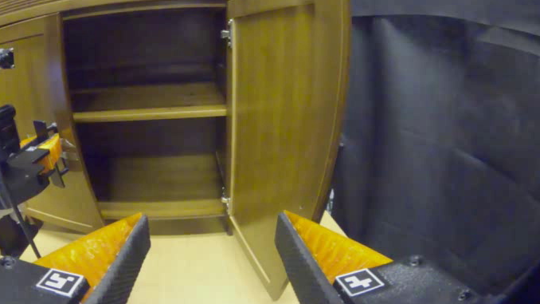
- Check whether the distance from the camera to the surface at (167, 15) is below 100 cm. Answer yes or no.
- Yes
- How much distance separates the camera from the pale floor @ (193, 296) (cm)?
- The pale floor @ (193, 296) sits about 45.1 cm away.
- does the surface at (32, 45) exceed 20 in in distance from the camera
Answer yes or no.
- No
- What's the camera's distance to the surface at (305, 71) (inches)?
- Around 8.0 in.
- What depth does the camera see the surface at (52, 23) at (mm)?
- It's about 223 mm away.
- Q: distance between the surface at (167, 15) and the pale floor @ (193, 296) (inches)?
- ~33.4 in
